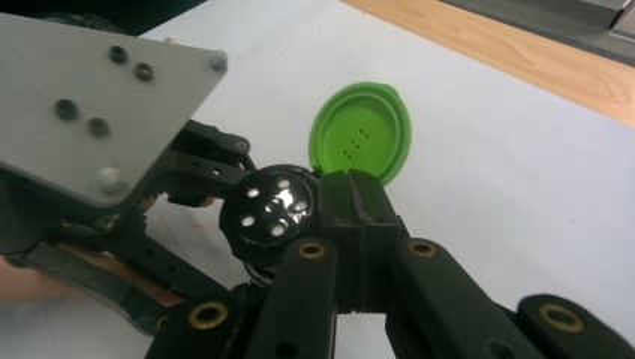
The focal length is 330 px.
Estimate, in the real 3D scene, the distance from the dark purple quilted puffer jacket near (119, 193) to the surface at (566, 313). Can't see any dark purple quilted puffer jacket
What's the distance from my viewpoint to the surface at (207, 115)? 30.2 cm
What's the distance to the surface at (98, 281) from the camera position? 8.9 cm
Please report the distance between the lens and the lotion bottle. Lotion bottle not found
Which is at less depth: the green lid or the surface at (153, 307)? The surface at (153, 307)
